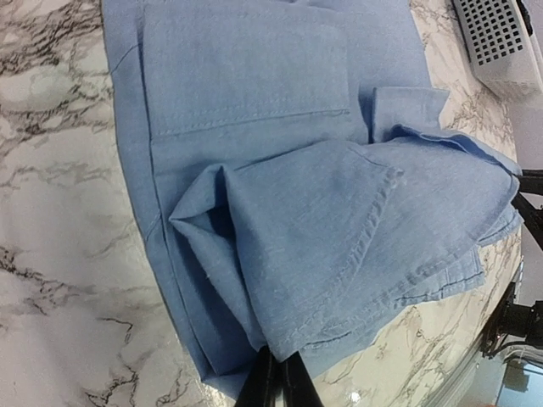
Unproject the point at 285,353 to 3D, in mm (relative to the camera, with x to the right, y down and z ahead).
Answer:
(3, 44, 80)

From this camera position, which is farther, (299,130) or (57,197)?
(299,130)

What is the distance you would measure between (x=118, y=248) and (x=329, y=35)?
146 millimetres

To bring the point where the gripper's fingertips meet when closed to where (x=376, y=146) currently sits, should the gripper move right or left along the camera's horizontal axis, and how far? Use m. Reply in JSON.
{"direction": "right", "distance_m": 0.054}

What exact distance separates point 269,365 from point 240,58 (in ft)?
0.392

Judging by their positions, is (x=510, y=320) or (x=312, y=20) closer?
(x=312, y=20)

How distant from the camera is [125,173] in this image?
0.111m

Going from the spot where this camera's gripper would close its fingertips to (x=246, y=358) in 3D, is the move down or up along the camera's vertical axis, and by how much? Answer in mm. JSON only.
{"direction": "down", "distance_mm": 21}

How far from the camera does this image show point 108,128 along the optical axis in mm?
108

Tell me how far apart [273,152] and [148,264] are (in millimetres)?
79

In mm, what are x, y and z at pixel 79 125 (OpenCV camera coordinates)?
(-86, -36, 101)

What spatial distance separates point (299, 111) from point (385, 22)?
4.56 inches

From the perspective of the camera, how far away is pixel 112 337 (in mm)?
108

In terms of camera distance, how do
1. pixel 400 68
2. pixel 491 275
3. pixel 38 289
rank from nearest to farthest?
pixel 38 289
pixel 400 68
pixel 491 275

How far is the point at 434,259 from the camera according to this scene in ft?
0.374

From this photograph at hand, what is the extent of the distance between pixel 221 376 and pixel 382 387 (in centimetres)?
16.9

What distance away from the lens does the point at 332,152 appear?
0.441ft

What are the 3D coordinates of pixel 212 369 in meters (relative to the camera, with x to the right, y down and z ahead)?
(-0.033, 0.082, 0.128)

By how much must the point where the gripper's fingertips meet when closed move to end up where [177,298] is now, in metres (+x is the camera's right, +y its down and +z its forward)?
(-0.047, -0.012, 0.029)

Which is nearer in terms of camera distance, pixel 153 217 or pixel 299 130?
pixel 153 217

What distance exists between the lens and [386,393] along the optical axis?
0.217 m

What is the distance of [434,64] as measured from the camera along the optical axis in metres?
0.256

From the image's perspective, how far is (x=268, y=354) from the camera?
8.3 centimetres

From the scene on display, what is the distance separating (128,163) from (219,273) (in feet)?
0.198

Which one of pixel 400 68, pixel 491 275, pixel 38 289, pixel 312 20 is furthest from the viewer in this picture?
pixel 491 275

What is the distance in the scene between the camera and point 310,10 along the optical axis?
117 millimetres

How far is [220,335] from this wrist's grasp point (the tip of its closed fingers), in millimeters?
44
